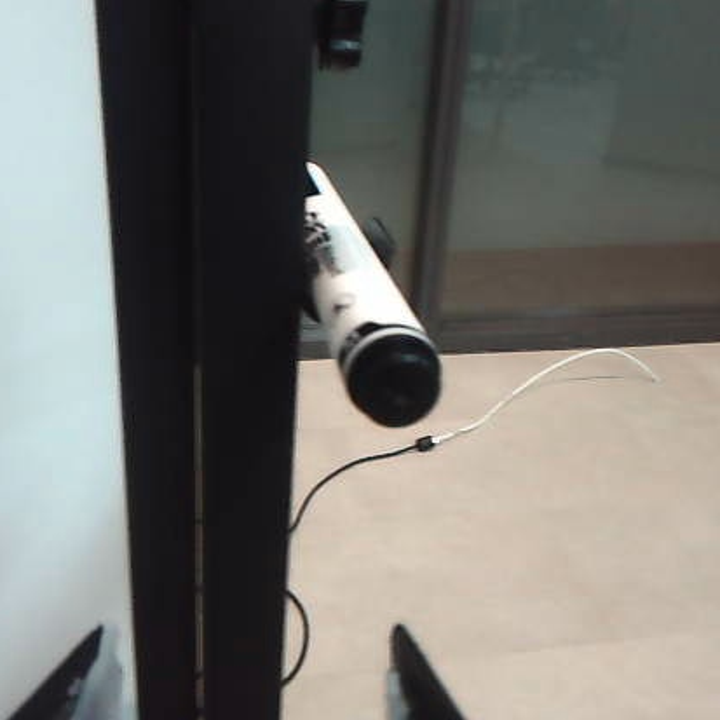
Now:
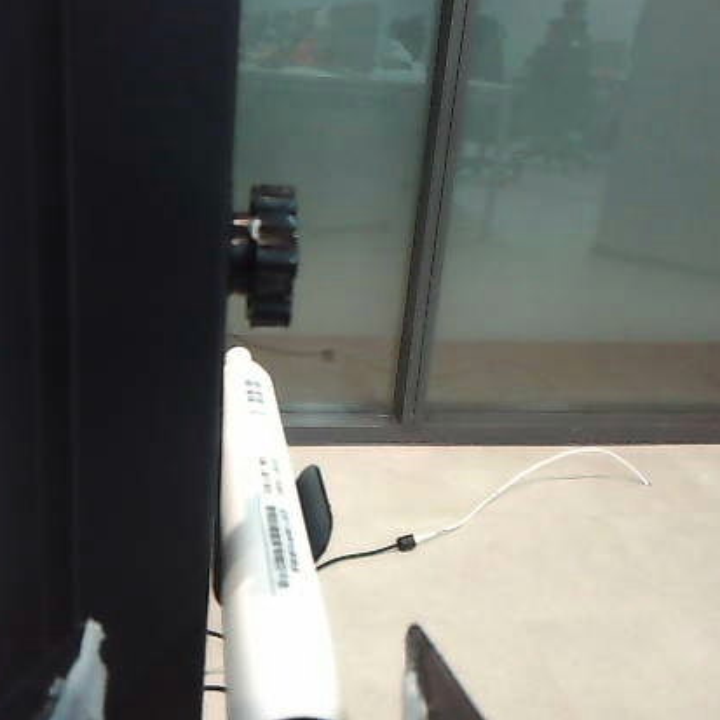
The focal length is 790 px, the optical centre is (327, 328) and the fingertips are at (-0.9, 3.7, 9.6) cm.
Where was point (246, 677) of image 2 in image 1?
[344, 311]
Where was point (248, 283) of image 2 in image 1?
[325, 25]
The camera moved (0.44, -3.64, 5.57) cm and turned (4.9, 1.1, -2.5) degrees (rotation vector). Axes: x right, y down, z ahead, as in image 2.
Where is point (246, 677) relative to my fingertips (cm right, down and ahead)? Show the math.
In image 1: (344, 311)
Lens distortion: small
With the camera's turn undone = (344, 311) rotated by (-4.9, -1.1, 2.5) degrees = (328, 379)
Shift in y = 379 - 677 = -298 px
Pixels from centre = 379 - 328 = 51 px
Depth = (focal length · move down - pixels from centre · move ahead) / shift = (790 · (-3.64) - 51 · 5.57) / (-298) = (-2875.6 - 284.07) / (-298) = -3159.67 / (-298) = 10.6 cm
Right of the camera = (x - centre x) · depth / focal length = (246 - 327) · 10.6 / 790 = -1.1 cm
Down from the camera = (y - centre y) · depth / focal length = (677 - 328) · 10.6 / 790 = 4.7 cm
Offset = (right, down, depth) - fingertips = (-1.1, 4.7, 10.6) - (-0.9, 3.7, 9.6) = (-0.2, 1.0, 1.0) cm
Would closing now pinch that exact spot? maybe
